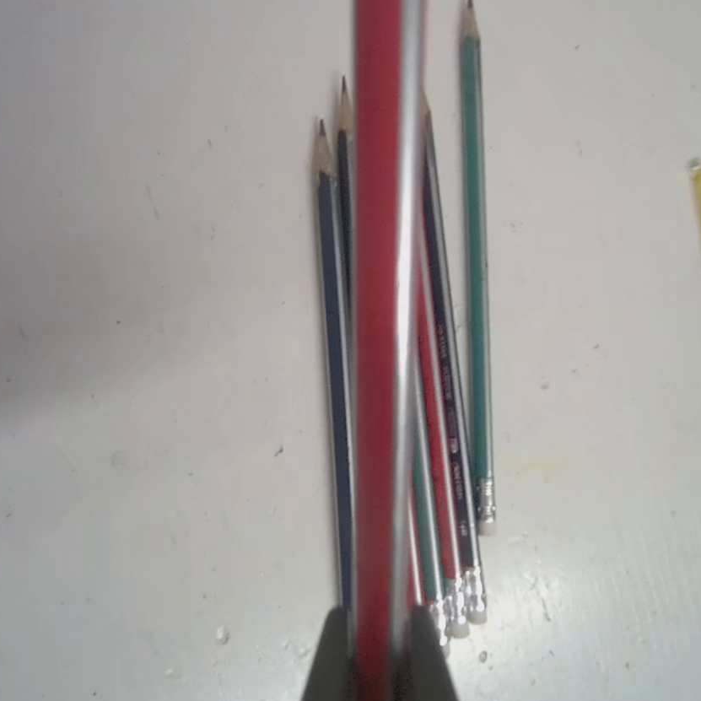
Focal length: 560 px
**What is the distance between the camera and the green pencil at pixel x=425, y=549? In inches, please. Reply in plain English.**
Roughly 7.9 in.

